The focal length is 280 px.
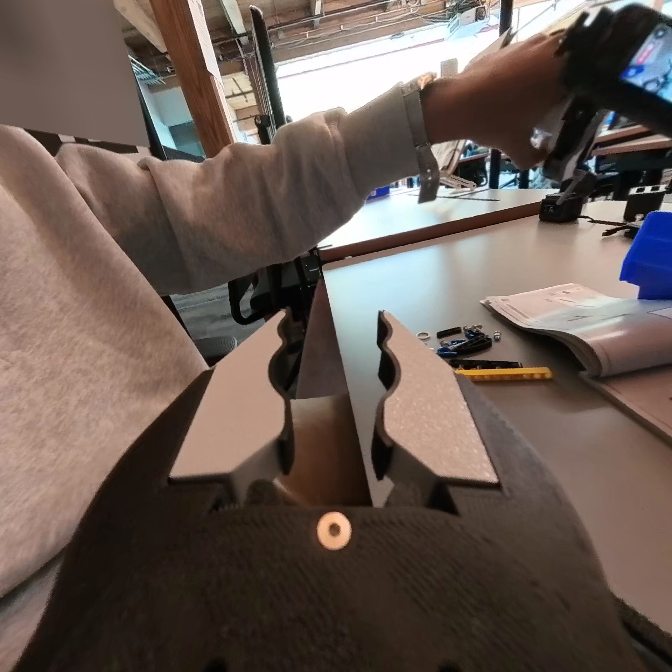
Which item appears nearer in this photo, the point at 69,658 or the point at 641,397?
the point at 69,658

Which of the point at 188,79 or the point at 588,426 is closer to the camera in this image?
the point at 588,426

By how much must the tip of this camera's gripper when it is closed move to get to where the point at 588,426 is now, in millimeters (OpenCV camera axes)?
(181, 79, 49)

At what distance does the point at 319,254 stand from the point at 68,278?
62.4cm

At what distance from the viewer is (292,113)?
15.973 feet

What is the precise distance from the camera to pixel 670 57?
0.177 meters

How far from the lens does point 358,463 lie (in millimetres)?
221

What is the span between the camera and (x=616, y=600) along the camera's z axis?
0.380 feet

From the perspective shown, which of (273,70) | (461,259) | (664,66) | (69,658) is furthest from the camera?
(273,70)

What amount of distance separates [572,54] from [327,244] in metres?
0.653

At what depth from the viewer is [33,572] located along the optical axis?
13.0cm

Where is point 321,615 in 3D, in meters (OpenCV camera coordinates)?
(-0.002, 0.040, 0.041)

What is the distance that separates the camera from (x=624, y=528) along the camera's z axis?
148 mm

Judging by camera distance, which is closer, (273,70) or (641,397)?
(641,397)

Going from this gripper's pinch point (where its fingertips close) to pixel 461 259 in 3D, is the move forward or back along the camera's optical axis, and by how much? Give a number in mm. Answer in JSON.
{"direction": "forward", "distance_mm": 419}

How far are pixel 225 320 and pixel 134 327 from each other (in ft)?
7.992

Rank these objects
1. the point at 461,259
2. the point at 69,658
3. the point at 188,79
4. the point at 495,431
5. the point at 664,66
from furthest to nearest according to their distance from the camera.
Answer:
the point at 188,79
the point at 461,259
the point at 664,66
the point at 495,431
the point at 69,658

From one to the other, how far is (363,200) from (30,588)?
0.356m

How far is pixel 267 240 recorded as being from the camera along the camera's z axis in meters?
0.309

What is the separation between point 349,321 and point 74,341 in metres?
0.308

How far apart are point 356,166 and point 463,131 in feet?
0.352

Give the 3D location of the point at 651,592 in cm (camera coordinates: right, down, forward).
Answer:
(14.2, 11.5, 12.6)

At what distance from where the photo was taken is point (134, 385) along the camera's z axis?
20.8cm

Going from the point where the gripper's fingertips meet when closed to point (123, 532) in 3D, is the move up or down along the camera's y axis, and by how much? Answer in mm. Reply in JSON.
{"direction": "down", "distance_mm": 51}

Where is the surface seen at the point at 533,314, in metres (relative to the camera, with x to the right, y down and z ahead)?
(0.227, -0.024, 0.324)

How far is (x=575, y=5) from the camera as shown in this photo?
437.5 centimetres

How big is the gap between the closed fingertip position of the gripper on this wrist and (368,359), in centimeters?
18.7
